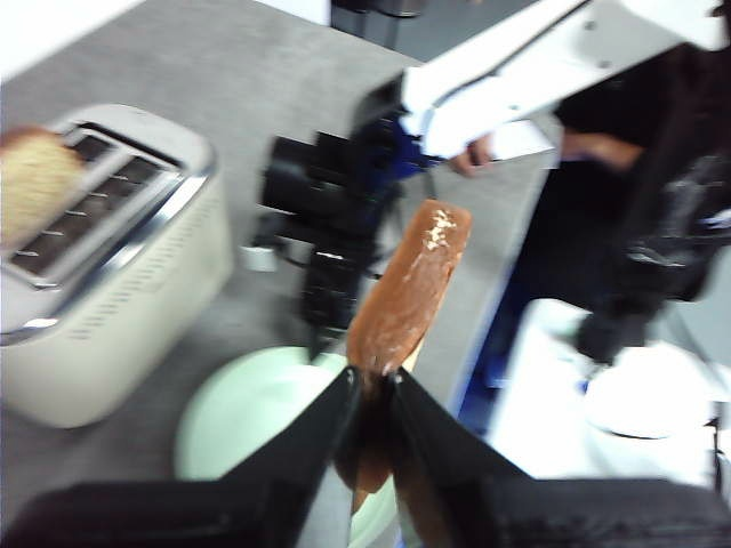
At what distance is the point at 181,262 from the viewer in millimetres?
476

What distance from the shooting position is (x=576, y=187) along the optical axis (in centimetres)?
109.7

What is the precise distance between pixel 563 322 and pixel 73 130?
56.4 cm

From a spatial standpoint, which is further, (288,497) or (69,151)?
(69,151)

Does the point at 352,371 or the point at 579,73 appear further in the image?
the point at 579,73

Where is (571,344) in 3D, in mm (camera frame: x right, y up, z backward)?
(235, -83, -619)

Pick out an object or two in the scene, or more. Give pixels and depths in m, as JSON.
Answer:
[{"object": "toaster", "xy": [115, 297], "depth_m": 0.407}, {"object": "bread", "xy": [411, 287], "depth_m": 0.132}, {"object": "plate", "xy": [252, 412], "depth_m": 0.499}]

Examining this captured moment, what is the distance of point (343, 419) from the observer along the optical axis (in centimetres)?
10.0

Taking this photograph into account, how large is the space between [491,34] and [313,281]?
0.238 meters

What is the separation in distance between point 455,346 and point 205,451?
285 millimetres

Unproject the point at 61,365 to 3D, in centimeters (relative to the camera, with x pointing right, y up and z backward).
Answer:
(-23.8, -7.0, -39.7)

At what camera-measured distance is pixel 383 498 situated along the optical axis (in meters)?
0.469

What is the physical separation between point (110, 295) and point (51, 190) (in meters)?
0.114

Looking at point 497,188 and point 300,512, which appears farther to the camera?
point 497,188

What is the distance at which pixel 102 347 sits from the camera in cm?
42.5

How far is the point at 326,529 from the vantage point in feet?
0.303

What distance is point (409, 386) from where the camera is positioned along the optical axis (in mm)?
114

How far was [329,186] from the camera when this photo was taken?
0.409 meters
